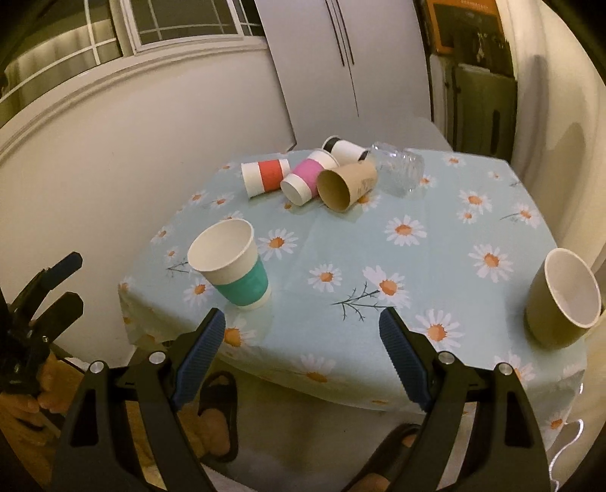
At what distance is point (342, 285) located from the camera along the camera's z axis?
263 mm

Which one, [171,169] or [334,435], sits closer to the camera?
[334,435]

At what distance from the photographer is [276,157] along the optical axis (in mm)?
595

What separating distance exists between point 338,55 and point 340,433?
5.884 ft

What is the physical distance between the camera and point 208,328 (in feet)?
0.306

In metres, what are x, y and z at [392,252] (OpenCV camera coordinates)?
(0.117, 0.001, 0.279)

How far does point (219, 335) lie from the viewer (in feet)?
0.341

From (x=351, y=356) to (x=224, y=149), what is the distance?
3.676ft

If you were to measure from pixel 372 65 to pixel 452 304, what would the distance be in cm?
149.3

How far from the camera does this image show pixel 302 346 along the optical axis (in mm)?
221

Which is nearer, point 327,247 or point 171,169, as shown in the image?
point 327,247

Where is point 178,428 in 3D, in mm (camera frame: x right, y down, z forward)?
(-33, 48, 43)

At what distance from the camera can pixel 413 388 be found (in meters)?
0.069

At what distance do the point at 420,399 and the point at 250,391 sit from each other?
2.114ft

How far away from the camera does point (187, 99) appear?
764mm

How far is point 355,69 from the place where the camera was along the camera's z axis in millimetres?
1099

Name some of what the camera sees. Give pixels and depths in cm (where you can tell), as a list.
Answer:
- black-and-white cup (344,150): 39.8 cm
- daisy tablecloth (435,265): 24.7 cm
- red-banded cup (264,176): 42.1 cm
- tan cup (562,298)
- green-banded paper cup (230,263): 20.4 cm
- pink-banded cup (309,177): 36.6 cm

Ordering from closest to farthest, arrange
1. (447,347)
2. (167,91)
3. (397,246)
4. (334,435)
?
1. (447,347)
2. (397,246)
3. (334,435)
4. (167,91)
